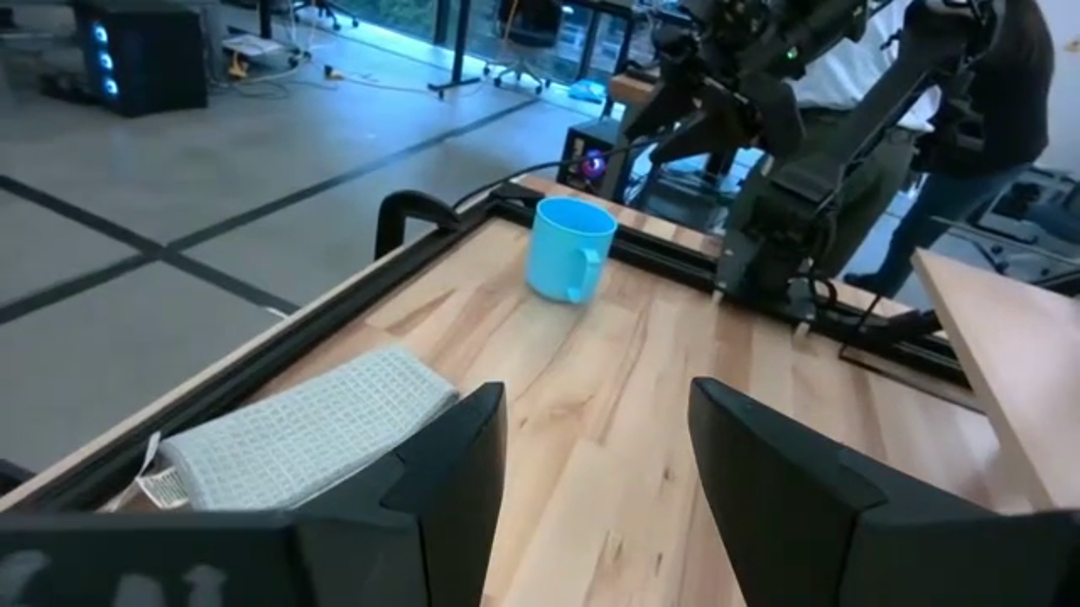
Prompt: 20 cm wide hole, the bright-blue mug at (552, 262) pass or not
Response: Yep.

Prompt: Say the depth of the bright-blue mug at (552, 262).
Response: 56.3 cm.

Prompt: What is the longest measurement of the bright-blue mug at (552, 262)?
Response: around 11.4 cm

